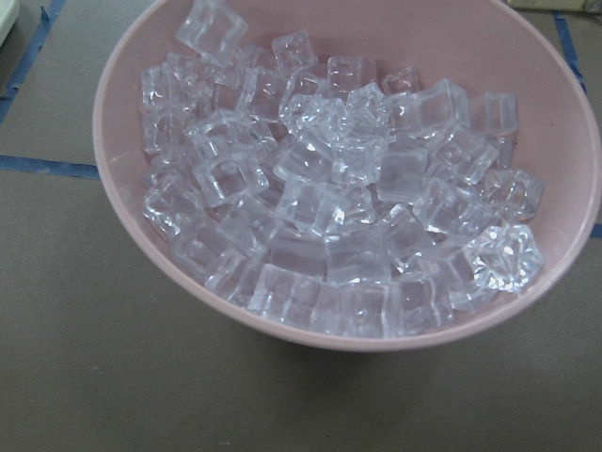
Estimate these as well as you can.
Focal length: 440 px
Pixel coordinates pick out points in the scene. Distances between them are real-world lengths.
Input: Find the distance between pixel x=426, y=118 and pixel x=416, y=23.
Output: 2.2 in
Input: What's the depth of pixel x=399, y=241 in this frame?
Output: 7.6 in
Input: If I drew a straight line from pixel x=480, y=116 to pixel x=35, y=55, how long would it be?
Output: 11.8 in
